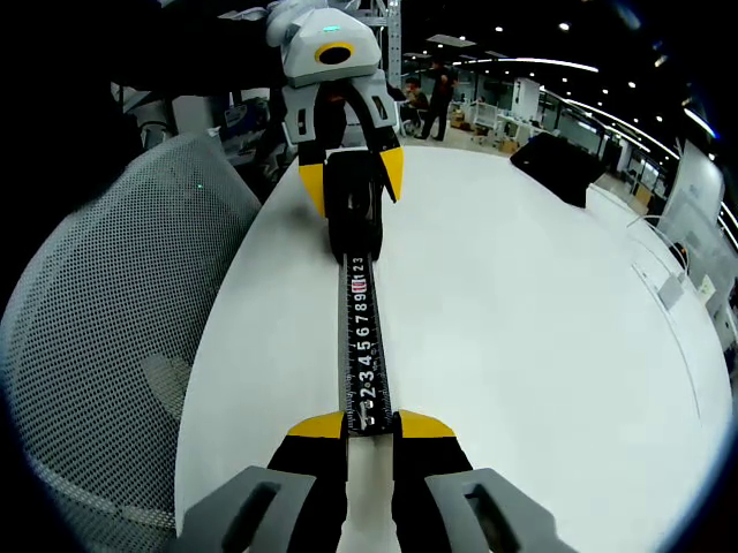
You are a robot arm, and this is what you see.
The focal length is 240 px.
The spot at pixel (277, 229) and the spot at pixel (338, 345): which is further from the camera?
the spot at pixel (277, 229)
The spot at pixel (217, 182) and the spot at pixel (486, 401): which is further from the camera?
the spot at pixel (217, 182)
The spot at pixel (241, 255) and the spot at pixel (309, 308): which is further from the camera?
the spot at pixel (241, 255)
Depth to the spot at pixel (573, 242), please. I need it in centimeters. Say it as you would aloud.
twenty-four centimetres
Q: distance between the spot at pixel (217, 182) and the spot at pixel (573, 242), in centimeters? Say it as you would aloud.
forty-nine centimetres
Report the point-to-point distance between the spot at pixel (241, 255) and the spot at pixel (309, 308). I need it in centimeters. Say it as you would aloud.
eleven centimetres
